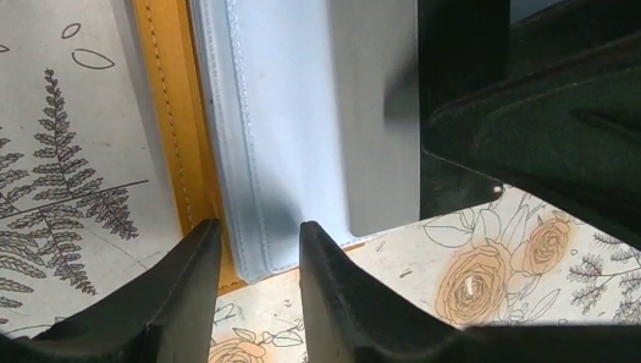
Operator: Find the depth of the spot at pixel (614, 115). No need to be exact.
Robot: About 121 millimetres.
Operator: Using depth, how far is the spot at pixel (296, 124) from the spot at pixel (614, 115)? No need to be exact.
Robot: About 74 millimetres.
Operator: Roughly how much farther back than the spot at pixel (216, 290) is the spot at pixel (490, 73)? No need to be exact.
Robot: About 27 millimetres.
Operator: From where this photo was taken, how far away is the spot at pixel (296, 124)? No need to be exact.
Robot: About 143 millimetres.
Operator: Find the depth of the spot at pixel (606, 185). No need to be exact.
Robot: About 130 millimetres.
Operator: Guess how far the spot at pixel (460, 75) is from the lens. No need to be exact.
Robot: About 157 millimetres.
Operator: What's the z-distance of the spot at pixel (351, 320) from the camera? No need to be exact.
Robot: About 80 millimetres.
